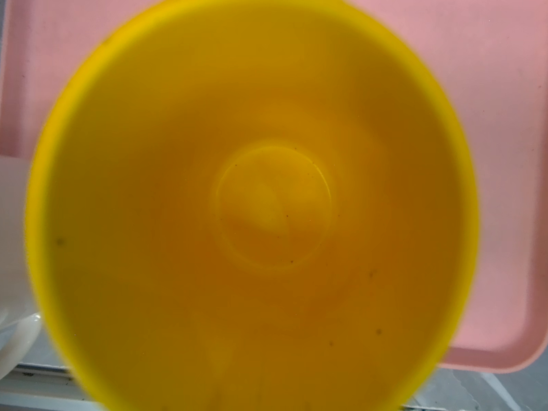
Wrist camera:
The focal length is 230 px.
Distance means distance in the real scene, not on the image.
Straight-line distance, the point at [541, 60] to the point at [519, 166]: 72 mm.
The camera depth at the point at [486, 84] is 153 mm.
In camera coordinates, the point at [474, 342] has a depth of 157 mm.
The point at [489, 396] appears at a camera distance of 161 mm.
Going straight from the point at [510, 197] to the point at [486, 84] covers 77 mm.
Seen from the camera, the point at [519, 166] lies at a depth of 153 mm.
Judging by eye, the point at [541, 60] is 150 mm from the camera.
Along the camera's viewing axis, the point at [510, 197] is 153 mm out.
